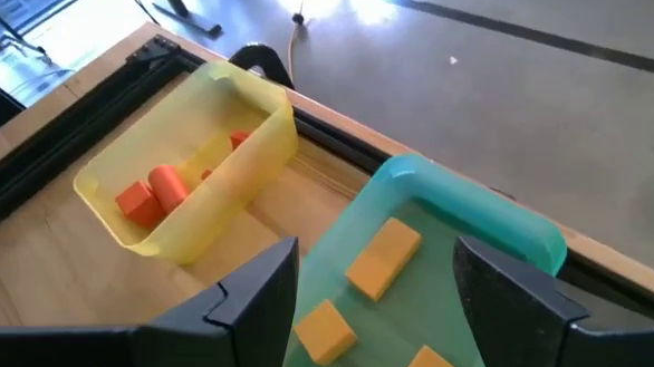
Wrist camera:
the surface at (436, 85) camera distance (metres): 1.557
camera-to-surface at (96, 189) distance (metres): 0.351
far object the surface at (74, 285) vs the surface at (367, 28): surface at (367, 28)
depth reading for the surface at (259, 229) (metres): 0.342
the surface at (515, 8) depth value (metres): 1.724
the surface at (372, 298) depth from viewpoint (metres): 0.267
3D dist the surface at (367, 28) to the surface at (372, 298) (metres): 1.872
